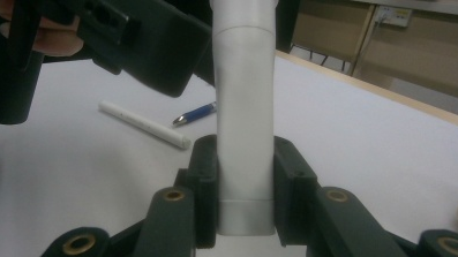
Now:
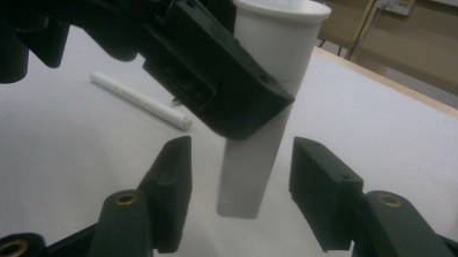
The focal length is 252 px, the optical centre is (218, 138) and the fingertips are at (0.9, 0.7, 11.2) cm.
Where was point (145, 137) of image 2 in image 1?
[150, 157]
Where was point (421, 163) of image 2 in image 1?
[416, 167]
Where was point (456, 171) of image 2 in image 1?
[452, 174]
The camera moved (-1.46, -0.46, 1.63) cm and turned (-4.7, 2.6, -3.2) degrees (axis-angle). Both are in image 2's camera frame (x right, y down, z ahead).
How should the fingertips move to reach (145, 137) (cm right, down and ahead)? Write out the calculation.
Match in image 1: (150, 157)
Lens distortion: small
Without the rotation = (150, 157) rotated by (4.7, -2.6, 3.2) degrees = (137, 132)
Parallax in x = 137 - 145 = -8 px, too small to triangulate
Estimated depth: about 22.8 cm
Right of the camera = (x - centre x) * depth / focal length = (145 - 218) * 22.8 / 252 = -6.6 cm
Down from the camera = (y - centre y) * depth / focal length = (137 - 138) * 22.8 / 252 = -0.1 cm
From the fingertips = (right, down, depth) - fingertips = (-6.6, -0.1, 22.8) - (0.9, 0.7, 11.2) = (-7.5, -0.8, 11.6) cm
Would the fingertips close on that exact spot? no
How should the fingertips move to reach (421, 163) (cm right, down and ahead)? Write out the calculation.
Match in image 1: (416, 167)
Lens distortion: small
Without the rotation = (416, 167) rotated by (4.7, -2.6, 3.2) degrees = (395, 156)
Parallax in x = 395 - 421 = -26 px
Pixels from centre = 395 - 218 = 177 px
Depth = (focal length * move right - pixels from centre * move ahead) / parallax = (252 * (-1.46) - 177 * 1.63) / (-26) = (-367.92 - 288.51) / (-26) = -656.43 / (-26) = 25.2 cm
Right of the camera: about 20.5 cm
Down from the camera: about 2.5 cm
From the fingertips = (right, down, depth) - fingertips = (20.5, 2.5, 25.2) - (0.9, 0.7, 11.2) = (19.6, 1.8, 14.0) cm
Would the fingertips close on that exact spot? no
